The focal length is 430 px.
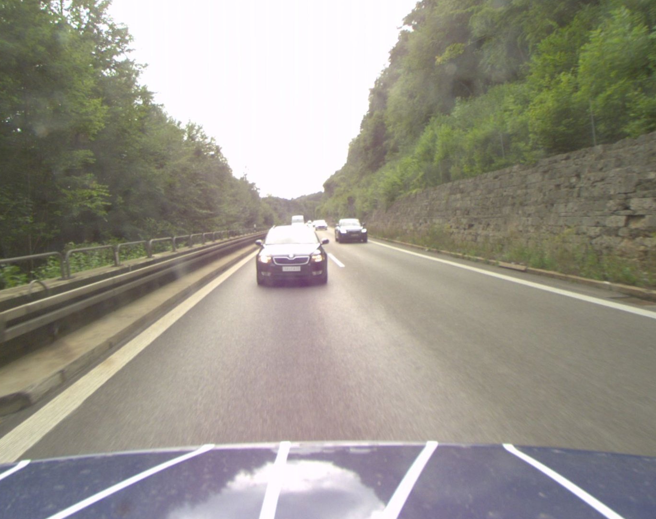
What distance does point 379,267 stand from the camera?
15.0 meters

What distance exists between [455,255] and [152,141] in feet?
59.8

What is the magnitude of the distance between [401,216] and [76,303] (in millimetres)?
27574

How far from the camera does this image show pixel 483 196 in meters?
18.2

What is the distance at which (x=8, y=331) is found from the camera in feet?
13.8

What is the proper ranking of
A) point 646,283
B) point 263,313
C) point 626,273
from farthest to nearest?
point 626,273
point 646,283
point 263,313

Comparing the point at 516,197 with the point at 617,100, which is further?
the point at 516,197

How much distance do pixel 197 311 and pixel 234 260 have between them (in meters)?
9.31

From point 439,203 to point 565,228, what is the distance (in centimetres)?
1153

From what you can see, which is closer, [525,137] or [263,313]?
[263,313]

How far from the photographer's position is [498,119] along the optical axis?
2155 centimetres

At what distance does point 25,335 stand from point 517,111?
17.0 meters

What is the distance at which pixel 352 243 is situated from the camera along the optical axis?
28366mm

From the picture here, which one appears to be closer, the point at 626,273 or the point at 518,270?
the point at 626,273

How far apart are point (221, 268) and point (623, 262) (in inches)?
428

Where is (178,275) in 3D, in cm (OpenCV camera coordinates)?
(-402, 42, 1123)

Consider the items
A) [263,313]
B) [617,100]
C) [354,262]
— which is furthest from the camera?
[354,262]

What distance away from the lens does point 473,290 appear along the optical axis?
1004cm

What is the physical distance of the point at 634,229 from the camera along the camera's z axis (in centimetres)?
1009

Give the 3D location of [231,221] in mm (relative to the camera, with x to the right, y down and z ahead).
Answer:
(-14136, -5513, 61094)

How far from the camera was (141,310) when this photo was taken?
7.87 m

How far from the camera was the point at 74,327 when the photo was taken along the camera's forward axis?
19.1 ft

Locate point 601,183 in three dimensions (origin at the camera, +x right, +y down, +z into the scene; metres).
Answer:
(6.69, -1.92, 11.38)
